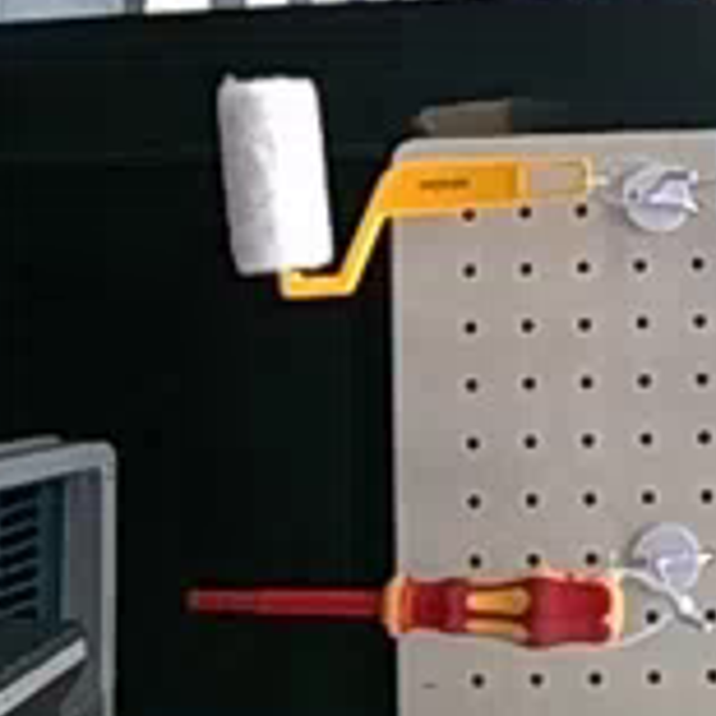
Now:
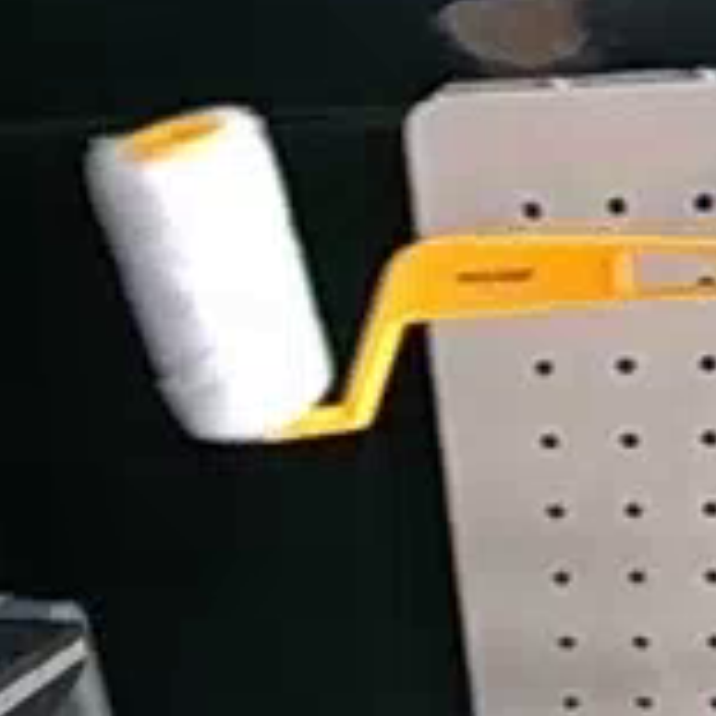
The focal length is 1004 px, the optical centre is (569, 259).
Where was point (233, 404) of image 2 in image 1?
[279, 244]
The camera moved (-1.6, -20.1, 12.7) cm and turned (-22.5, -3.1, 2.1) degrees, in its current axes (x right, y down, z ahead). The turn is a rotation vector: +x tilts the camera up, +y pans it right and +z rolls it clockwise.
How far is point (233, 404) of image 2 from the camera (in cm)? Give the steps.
In image 1: (279, 244)
Lens distortion: small
With the camera's turn undone = (279, 244) rotated by (22.5, 3.1, -2.1) degrees = (307, -160)
Disparity in y = -160 − 404 = -564 px
Pixels from centre = -160 − 259 = -419 px
Depth = (focal length × move down − pixels from centre × move ahead) ÷ disparity = (1004 × (-20.1) − (-419) × 12.7) ÷ (-564) = (-20180.4 − (-5321.3)) ÷ (-564) = -14859.1 ÷ (-564) = 26.3 cm
